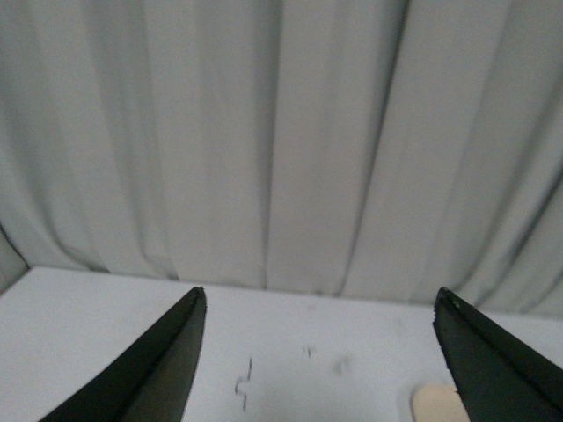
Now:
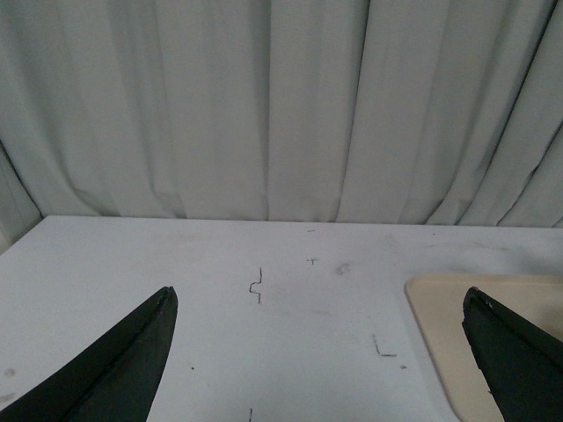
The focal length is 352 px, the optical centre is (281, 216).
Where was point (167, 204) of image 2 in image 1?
[158, 266]
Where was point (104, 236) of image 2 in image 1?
[88, 298]
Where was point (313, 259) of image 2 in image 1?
[310, 349]
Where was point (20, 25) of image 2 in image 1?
out of view
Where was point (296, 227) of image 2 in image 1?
[296, 301]
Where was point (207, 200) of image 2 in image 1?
[200, 267]
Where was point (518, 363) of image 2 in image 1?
on the gripper
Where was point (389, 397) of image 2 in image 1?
out of view
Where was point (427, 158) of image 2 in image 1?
[447, 245]
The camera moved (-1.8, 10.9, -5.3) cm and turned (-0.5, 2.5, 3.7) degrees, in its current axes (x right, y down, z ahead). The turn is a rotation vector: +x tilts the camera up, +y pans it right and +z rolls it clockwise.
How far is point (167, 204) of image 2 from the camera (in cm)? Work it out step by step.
Match in image 1: (158, 266)
Lens distortion: small
With the camera's turn undone = (158, 266) rotated by (0.5, -2.5, -3.7) degrees = (144, 272)
Disparity in y = 272 - 204 = 68 px
Pixels from centre = 272 - 216 = 56 px
Depth = (focal length * move down - pixels from centre * move ahead) / disparity = (352 * 10.9 - 56 * (-5.3)) / 68 = (3836.8 - (-296.8)) / 68 = 4133.6 / 68 = 60.8 cm
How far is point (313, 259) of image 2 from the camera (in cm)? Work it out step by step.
Match in image 1: (310, 349)
Lens distortion: small
With the camera's turn undone = (310, 349) rotated by (0.5, -2.5, -3.7) degrees = (303, 343)
Disparity in y = 343 - 259 = 84 px
Pixels from centre = 343 - 216 = 127 px
Depth = (focal length * move down - pixels from centre * move ahead) / disparity = (352 * 10.9 - 127 * (-5.3)) / 84 = (3836.8 - (-673.1)) / 84 = 4509.9 / 84 = 53.7 cm
